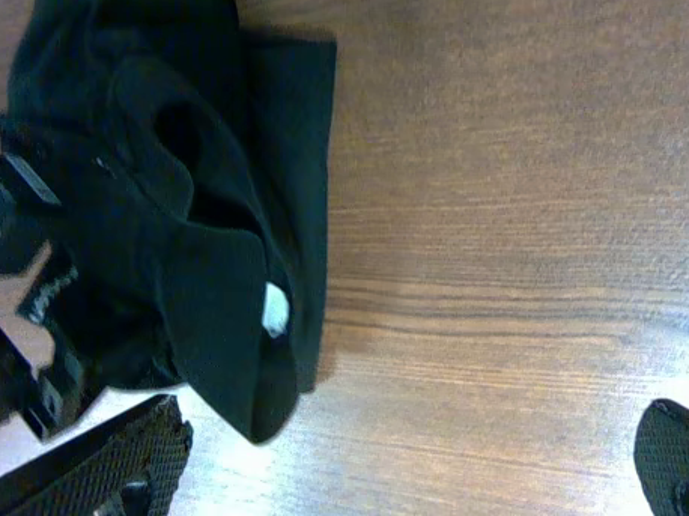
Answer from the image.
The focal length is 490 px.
the dark cloth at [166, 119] lateral offset from jaws:
11 centimetres to the left
the dark cloth forward separation from the gripper tips along the approach axis:
14 centimetres
Cam-frame fingertip up/down to face the dark cloth:
Up
